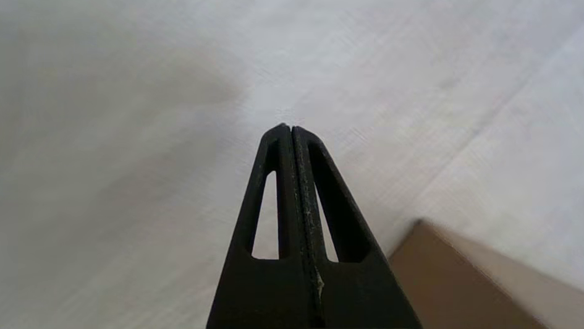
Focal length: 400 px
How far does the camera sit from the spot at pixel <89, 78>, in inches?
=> 6.6 in.
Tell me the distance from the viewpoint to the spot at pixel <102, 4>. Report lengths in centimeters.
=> 16.4 cm from the camera.
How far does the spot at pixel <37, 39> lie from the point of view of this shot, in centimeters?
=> Around 15.7 cm.
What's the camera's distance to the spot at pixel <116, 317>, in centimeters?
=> About 18.7 cm.
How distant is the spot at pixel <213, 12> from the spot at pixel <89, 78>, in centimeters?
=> It's about 6.3 cm.
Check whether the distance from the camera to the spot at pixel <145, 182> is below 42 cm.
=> yes
